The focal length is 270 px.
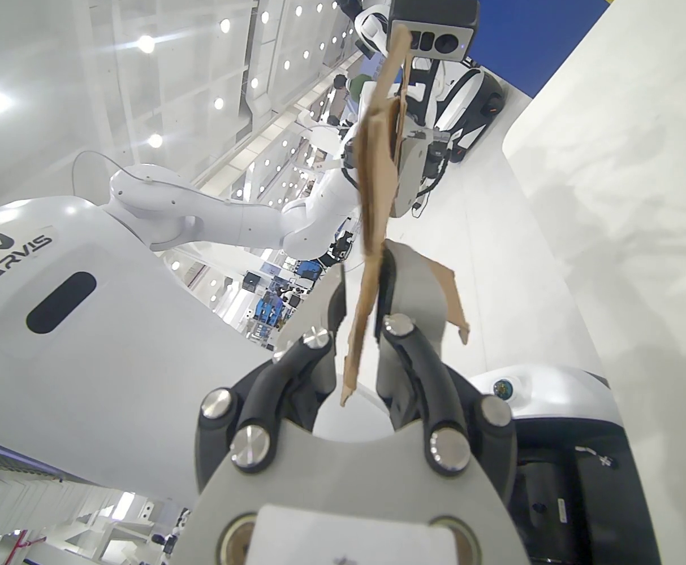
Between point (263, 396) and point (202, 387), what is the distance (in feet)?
0.984

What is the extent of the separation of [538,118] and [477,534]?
60.3 centimetres

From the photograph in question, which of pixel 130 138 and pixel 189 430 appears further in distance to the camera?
pixel 130 138

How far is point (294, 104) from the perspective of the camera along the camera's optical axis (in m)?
6.397

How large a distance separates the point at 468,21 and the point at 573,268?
0.259 m

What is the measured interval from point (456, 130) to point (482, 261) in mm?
1320

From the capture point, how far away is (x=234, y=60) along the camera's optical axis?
4839 mm

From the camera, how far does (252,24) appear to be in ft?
15.625

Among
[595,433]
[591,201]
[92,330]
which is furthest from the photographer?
[595,433]

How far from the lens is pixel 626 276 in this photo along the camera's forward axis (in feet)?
0.751

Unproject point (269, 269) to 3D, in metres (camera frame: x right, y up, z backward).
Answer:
(-1.508, 0.308, -5.973)

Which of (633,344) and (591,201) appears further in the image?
(591,201)

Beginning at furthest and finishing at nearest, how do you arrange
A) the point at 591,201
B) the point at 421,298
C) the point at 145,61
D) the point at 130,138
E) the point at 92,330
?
1. the point at 130,138
2. the point at 145,61
3. the point at 591,201
4. the point at 92,330
5. the point at 421,298

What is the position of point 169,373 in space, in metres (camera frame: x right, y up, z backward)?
(-0.188, -0.101, -0.304)

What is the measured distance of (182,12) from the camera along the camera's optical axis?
3.444 meters

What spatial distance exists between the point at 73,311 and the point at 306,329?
0.936 ft

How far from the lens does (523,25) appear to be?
91.2cm

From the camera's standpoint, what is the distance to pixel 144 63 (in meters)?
3.443

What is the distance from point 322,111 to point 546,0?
6400mm

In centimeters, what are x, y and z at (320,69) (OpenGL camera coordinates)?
(-49.7, 542.5, -644.1)

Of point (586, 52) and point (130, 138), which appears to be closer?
point (586, 52)

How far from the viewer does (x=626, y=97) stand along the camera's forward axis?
0.281m

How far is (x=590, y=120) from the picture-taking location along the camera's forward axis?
1.066 ft
